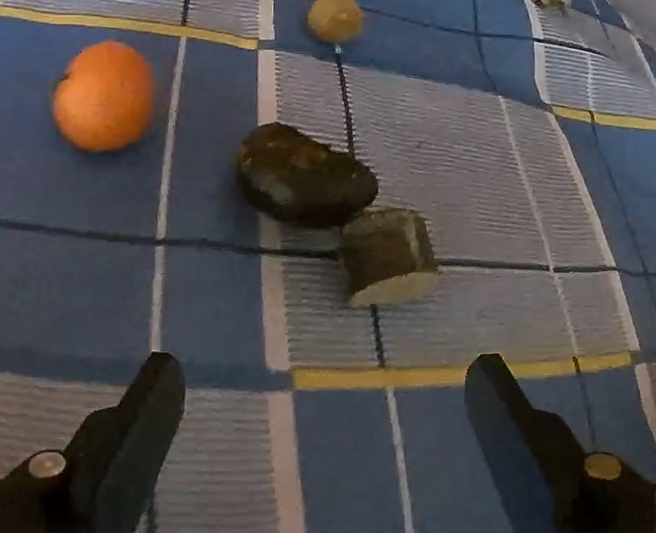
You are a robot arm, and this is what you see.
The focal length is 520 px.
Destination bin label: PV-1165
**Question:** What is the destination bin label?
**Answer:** The destination bin label is PV-1165.

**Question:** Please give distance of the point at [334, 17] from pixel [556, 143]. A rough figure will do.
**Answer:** Between the point at [334, 17] and pixel [556, 143], the distance is 14 centimeters.

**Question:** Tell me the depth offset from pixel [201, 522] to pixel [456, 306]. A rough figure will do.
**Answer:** The camera's distance to pixel [456, 306] is greater than its distance to pixel [201, 522] by 6 centimeters.

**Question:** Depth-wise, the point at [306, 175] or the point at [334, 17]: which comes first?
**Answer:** Depth-wise, of the point at [306, 175] and the point at [334, 17], the nearer is the point at [306, 175].

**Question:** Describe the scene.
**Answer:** A black two-fingered gripper reaches over a blue and grey checked cloth with yellow and white stripes. On the cloth are a round orange fruit, a dark oblong item touching a stubby brownish-green chunk with a pale cut face, and a small round tan item near the top edge. Another item is partly cut off at the top right.

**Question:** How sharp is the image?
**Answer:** It is somewhat soft and grainy, with fine details smeared.

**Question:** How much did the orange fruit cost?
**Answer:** Can't tell from a photo.

